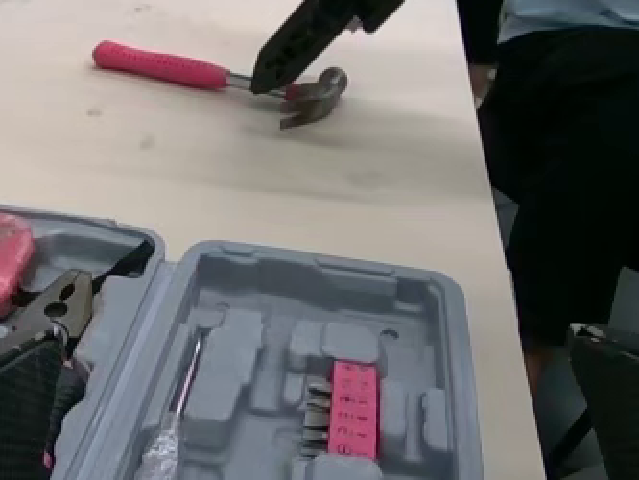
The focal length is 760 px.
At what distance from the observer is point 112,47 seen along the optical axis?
0.548m

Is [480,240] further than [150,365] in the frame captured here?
Yes

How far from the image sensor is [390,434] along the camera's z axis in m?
0.255

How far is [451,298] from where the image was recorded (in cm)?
32.0

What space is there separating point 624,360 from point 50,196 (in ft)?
1.169

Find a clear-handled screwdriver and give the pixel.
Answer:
[154,467]

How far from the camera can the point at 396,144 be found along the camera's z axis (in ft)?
1.596

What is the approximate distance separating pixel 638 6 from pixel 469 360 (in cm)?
77.5

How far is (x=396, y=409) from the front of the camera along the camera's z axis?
26.5 cm

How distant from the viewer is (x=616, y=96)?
89.7 centimetres

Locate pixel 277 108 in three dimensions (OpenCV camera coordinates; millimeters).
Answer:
(-31, -88, 518)

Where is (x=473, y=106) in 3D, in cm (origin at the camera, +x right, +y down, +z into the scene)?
(10.6, -9.4, 55.7)

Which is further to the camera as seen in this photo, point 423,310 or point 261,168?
point 261,168

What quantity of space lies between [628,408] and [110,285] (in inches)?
9.82

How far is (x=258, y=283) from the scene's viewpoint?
0.330m

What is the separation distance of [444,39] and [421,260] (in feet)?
1.526

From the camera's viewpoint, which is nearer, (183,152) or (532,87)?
(183,152)

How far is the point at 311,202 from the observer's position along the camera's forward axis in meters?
0.417
